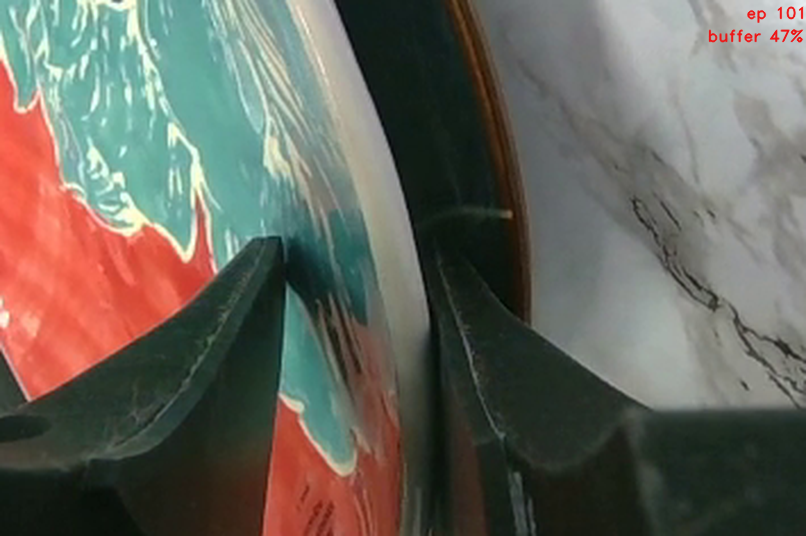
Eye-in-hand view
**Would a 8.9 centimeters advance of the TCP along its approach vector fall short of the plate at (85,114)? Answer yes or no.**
no

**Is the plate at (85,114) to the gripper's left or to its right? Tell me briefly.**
left

